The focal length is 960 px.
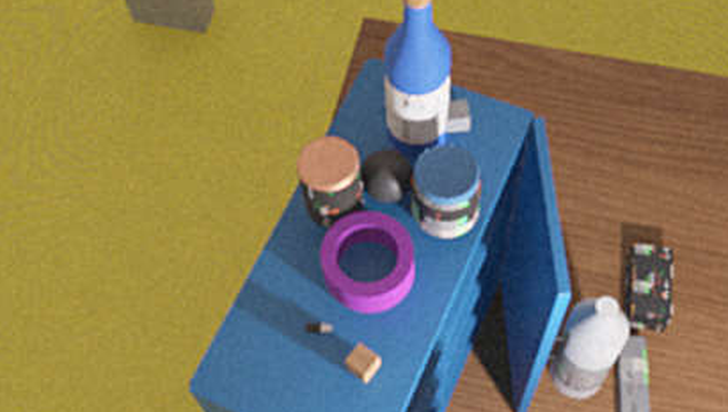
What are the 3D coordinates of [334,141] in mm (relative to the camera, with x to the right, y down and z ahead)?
(-35, -77, 1140)

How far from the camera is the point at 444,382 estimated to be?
60.49 inches

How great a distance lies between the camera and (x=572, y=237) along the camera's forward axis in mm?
1802

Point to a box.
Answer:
(648, 288)

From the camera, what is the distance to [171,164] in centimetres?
266.0

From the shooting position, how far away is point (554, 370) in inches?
64.66

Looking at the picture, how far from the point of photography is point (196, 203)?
8.533ft

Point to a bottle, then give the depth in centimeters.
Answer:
[590,347], 145.8 centimeters

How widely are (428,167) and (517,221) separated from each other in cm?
39.4

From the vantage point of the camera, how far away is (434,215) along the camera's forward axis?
3.760ft

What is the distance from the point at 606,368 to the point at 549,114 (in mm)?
580

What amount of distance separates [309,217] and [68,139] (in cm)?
170.6

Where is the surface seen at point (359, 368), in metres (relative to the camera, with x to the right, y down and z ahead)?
(-0.006, 0.183, 1.099)

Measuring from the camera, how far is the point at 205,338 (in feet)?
7.961

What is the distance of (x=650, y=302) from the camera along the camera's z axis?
1668mm
